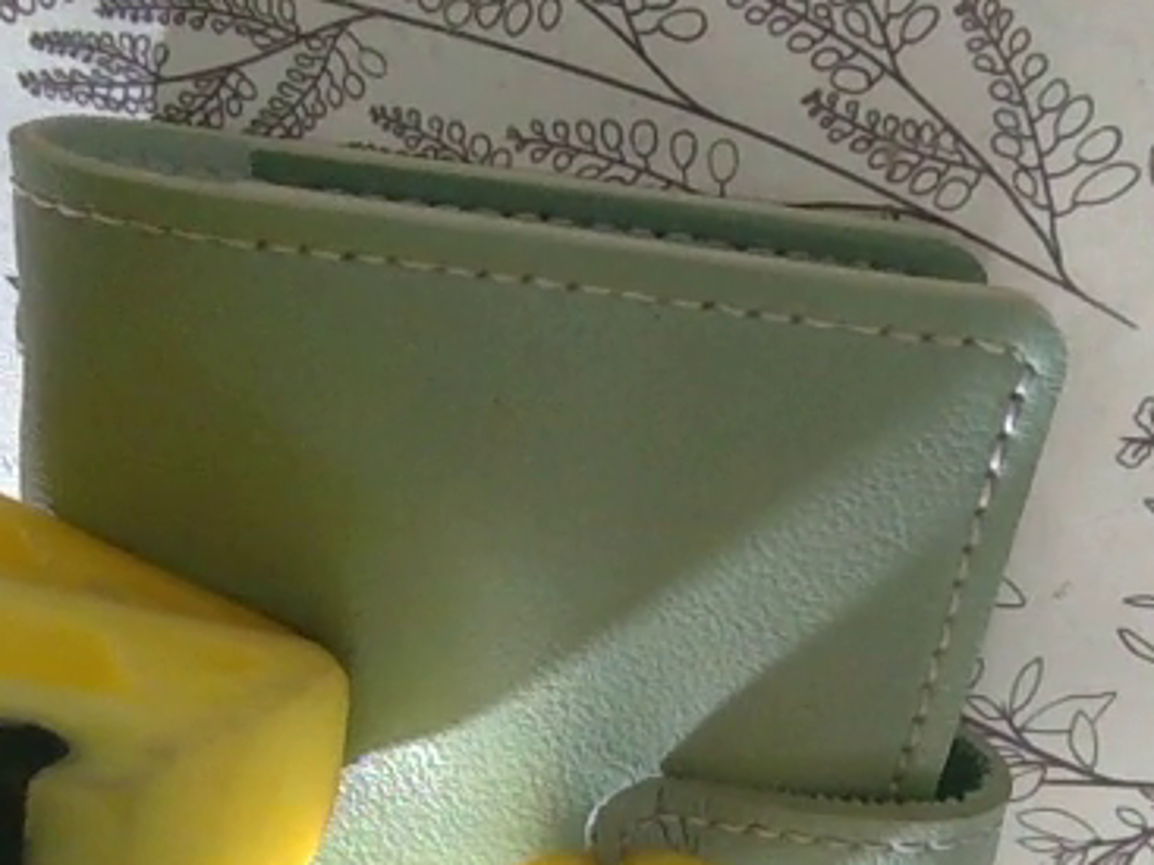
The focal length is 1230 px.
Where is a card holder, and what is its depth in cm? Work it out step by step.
Pixel: (636, 485)
Opposite edges: (108, 539), (975, 649)
Size in pixels = sqrt((975 - 108)^2 + (649 - 539)^2) = 874 px
True size ≈ 6.5 cm
Depth = focal length * true size / size in pixels = 1230 * 6.5 / 874 = 9.1 cm
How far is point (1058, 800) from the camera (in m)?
0.113
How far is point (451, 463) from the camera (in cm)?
8.7
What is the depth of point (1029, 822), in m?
0.114
